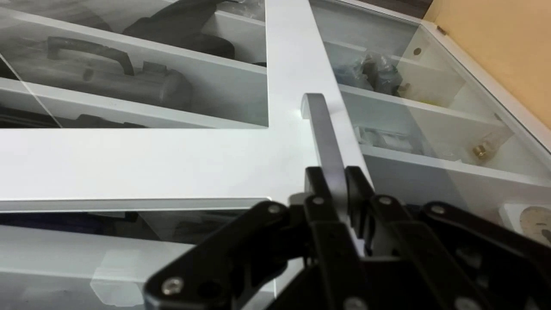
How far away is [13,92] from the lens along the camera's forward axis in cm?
43.1

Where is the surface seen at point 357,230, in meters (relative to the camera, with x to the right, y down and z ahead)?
(0.036, 0.033, 0.141)

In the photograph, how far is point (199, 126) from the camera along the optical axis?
483 millimetres

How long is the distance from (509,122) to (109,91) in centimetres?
86.3

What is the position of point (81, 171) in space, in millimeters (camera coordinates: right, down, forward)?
(-113, 9, 183)

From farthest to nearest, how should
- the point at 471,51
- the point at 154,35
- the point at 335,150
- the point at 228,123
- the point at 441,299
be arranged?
the point at 471,51
the point at 154,35
the point at 228,123
the point at 335,150
the point at 441,299

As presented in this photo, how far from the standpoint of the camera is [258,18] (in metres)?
0.871

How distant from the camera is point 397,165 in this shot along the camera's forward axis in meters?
0.555

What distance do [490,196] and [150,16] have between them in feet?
2.817

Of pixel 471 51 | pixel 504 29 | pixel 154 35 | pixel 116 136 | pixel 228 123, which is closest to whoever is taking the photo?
pixel 116 136

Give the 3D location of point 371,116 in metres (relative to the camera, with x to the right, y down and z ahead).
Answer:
(0.220, -0.092, 0.742)

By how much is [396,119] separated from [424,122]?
0.228 feet

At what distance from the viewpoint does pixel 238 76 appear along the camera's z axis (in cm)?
64.5

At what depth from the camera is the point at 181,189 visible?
6.98 inches

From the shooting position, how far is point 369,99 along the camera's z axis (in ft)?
2.328

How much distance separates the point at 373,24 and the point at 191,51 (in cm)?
76.8

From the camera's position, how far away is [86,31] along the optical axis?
582mm

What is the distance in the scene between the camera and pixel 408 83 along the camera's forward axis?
3.188ft

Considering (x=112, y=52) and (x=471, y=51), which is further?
(x=471, y=51)

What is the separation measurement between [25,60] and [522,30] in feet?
3.667

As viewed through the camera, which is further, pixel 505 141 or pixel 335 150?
pixel 505 141

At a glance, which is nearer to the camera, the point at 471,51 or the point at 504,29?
the point at 504,29
